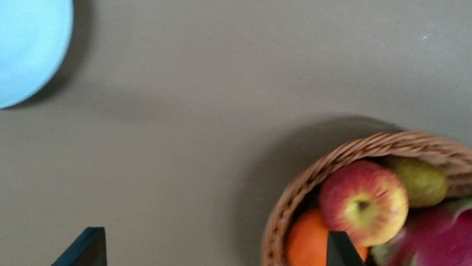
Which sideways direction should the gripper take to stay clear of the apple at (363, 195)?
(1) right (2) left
(2) left

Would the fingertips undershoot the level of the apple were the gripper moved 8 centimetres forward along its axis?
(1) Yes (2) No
(1) Yes

